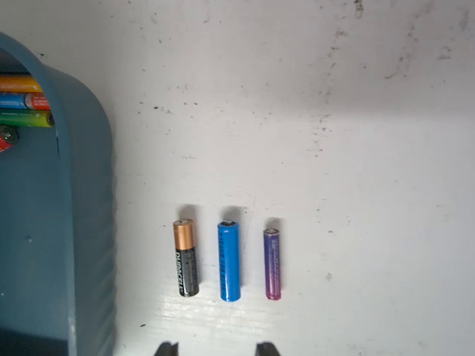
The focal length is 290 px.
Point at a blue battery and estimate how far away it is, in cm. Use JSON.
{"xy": [227, 229], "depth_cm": 18.1}
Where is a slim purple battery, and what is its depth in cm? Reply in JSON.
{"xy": [270, 234], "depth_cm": 18.0}
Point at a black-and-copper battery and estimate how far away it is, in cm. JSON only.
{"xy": [184, 226], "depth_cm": 18.5}
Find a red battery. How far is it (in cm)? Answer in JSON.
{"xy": [3, 137], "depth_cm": 19.4}
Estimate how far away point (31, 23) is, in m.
0.188
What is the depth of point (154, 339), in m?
0.220
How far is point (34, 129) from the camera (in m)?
0.199
